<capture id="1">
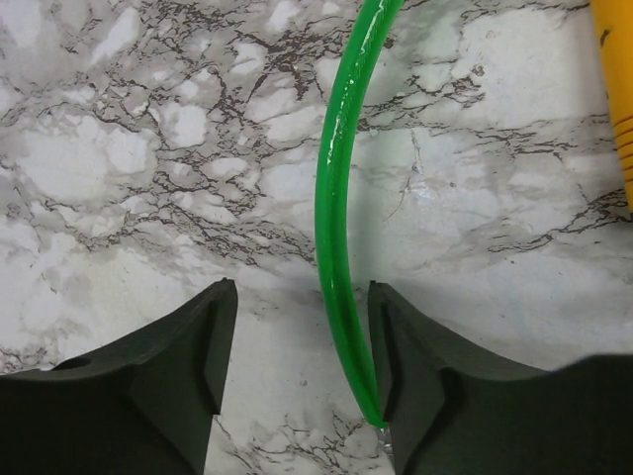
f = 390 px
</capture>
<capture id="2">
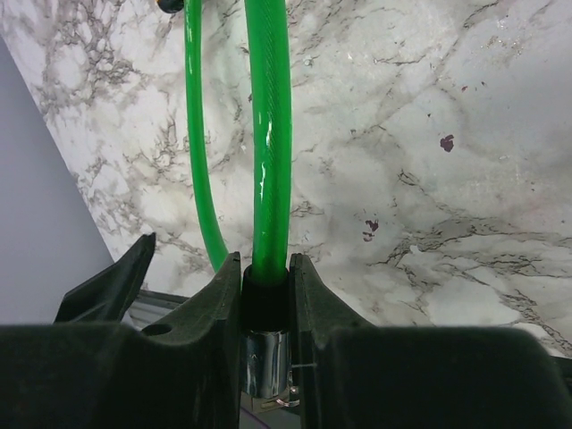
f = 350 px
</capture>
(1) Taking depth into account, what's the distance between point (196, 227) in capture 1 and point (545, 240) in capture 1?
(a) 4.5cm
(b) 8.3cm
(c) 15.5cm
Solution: (c)
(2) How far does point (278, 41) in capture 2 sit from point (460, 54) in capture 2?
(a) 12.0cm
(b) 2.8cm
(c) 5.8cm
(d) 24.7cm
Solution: (a)
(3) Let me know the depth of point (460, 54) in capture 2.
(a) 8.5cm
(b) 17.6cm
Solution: (b)
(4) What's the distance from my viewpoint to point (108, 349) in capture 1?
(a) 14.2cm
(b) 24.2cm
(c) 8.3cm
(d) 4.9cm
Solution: (c)
